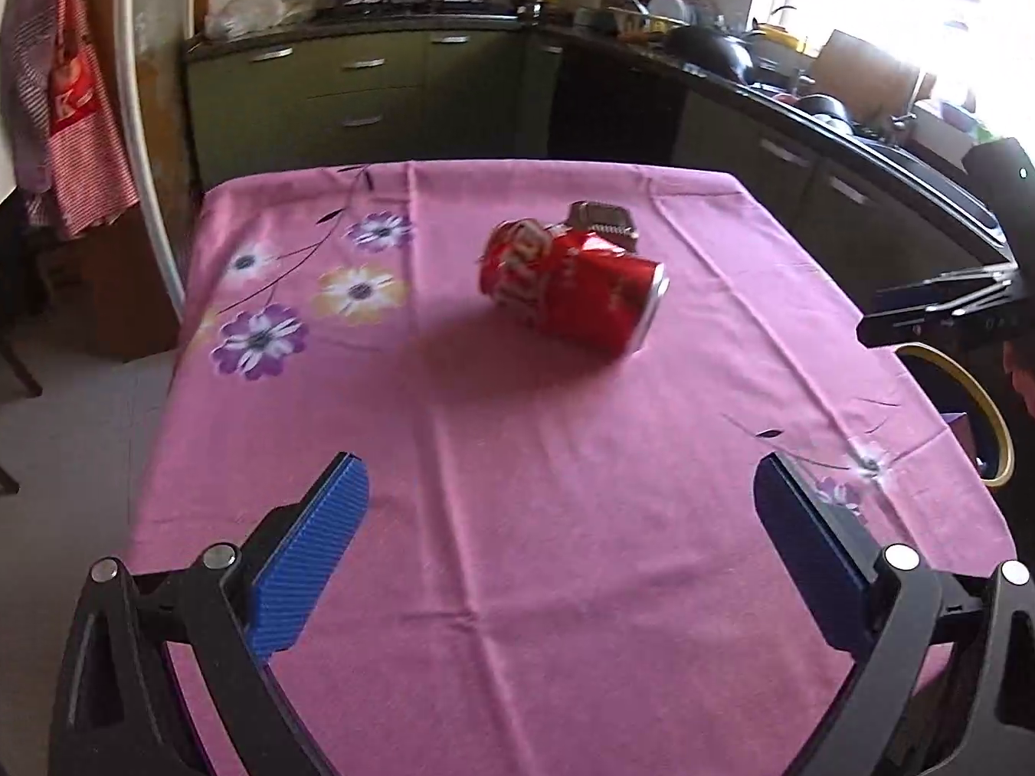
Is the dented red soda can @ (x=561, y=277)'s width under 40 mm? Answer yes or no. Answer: No.
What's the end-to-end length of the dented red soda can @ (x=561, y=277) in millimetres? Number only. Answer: 113
